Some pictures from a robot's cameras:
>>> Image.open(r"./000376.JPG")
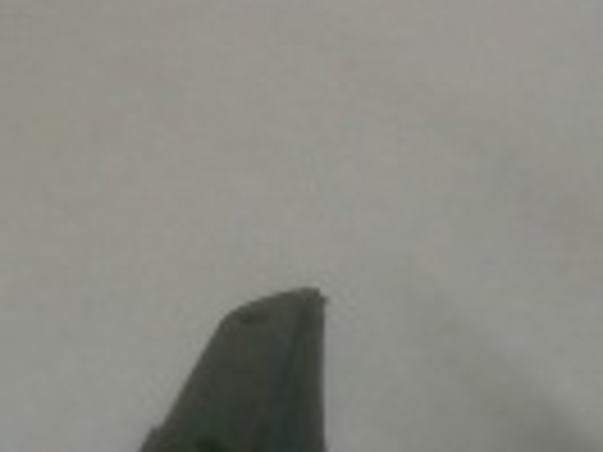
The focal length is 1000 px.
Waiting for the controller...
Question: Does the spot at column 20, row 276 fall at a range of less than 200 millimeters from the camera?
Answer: yes

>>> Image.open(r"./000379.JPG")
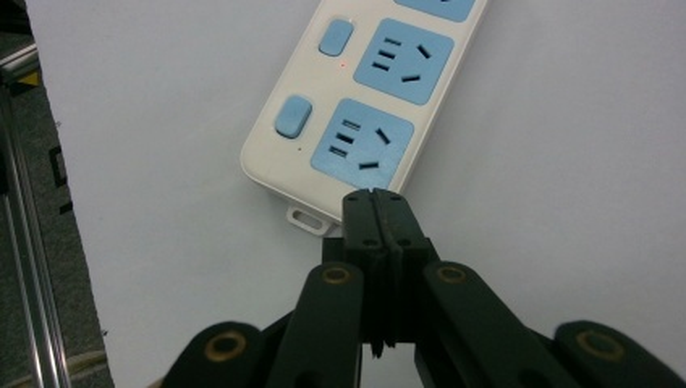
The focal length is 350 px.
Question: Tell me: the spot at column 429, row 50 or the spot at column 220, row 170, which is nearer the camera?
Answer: The spot at column 429, row 50 is closer.

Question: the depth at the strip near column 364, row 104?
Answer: I'd say 149 millimeters.

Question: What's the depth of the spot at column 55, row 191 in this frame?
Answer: 1038 millimeters or so.

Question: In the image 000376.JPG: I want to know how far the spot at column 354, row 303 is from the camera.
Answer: Around 153 millimeters.

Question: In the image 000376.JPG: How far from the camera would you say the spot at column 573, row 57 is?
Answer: The camera is 168 millimeters from the spot at column 573, row 57.

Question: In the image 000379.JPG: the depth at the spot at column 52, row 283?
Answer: Its depth is about 979 millimeters.

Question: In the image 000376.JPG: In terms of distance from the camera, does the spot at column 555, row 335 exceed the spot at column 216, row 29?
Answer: no

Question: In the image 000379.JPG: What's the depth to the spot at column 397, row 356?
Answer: Estimated at 154 millimeters.

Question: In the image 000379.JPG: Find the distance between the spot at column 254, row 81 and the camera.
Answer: That's 194 millimeters.

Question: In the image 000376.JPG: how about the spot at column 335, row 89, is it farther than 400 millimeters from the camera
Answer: no

